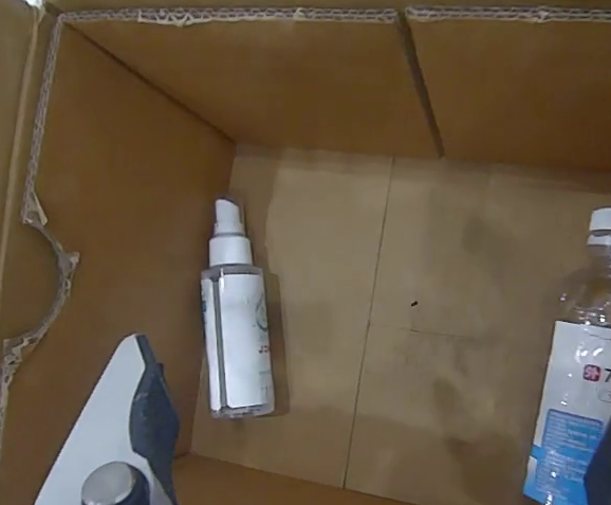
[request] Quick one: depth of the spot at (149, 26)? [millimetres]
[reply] About 240 mm.
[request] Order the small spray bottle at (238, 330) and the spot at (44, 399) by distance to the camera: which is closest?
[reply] The spot at (44, 399).
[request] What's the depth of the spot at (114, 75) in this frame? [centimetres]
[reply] About 27.6 cm.
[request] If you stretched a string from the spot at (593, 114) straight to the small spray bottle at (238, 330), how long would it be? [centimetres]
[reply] About 22.9 cm.
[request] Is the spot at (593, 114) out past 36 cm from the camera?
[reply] Nope.
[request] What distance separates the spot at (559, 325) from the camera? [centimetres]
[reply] About 23.7 cm.
